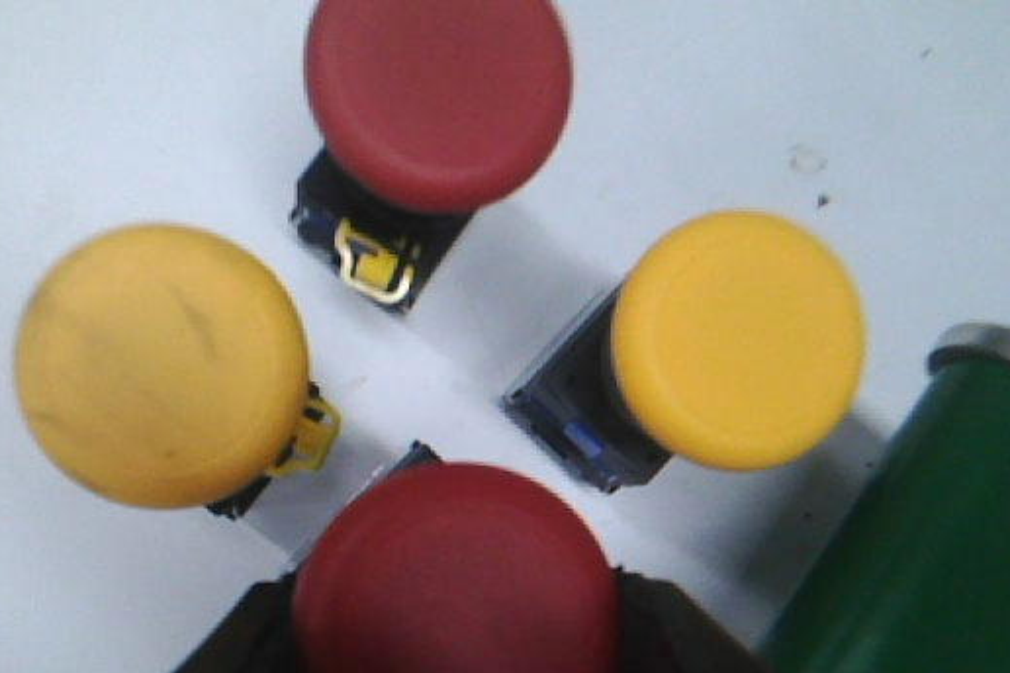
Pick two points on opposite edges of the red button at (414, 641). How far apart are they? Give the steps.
Actual span ≈ 3.9 cm
Edges: (304, 668), (615, 595)
Apparent span = √((615 − 304)² + (668 − 595)²) = 319 px
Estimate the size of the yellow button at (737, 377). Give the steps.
Actual span ≈ 3.8 cm
Edges: (737, 212), (737, 468)
Apparent span = 468 − 212 = 256 px
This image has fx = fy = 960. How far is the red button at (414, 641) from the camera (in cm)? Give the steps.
Depth = focal length × actual span ÷ apparent span = 960 × 3.9 ÷ 319 = 11.7 cm
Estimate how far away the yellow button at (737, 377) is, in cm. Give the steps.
Depth = focal length × actual span ÷ apparent span = 960 × 3.8 ÷ 256 = 14.2 cm
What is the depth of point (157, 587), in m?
0.20
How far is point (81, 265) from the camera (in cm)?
12.7
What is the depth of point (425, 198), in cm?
13.7
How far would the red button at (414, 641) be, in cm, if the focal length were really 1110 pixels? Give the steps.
Depth = focal length × actual span ÷ apparent span = 1110 × 3.9 ÷ 319 = 13.6 cm
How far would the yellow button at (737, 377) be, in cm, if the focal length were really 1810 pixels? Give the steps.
Depth = focal length × actual span ÷ apparent span = 1810 × 3.8 ÷ 256 = 26.9 cm
